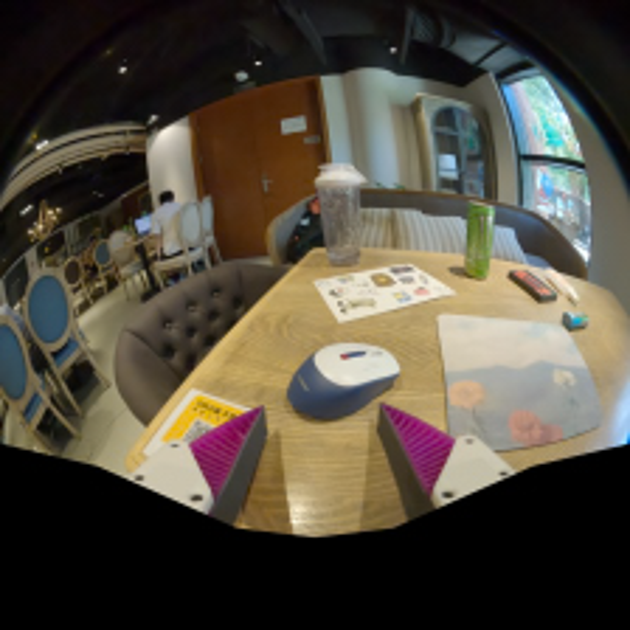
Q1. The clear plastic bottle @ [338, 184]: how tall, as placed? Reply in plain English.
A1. It's 21.4 cm tall.

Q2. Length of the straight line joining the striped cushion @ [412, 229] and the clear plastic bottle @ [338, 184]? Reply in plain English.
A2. Roughly 87.5 cm in a straight line.

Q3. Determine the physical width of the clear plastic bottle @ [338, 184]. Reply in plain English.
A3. Looks like 7.4 cm.

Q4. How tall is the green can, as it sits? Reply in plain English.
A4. It's 14.2 cm tall.

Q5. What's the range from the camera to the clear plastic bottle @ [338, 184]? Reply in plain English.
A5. Approximately 42.3 cm.

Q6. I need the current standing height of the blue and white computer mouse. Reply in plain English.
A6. Its top is 3.6 cm up.

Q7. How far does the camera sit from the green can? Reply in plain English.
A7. Roughly 35.4 cm.

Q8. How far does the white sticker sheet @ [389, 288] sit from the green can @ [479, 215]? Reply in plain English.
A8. That's roughly 23.3 cm.

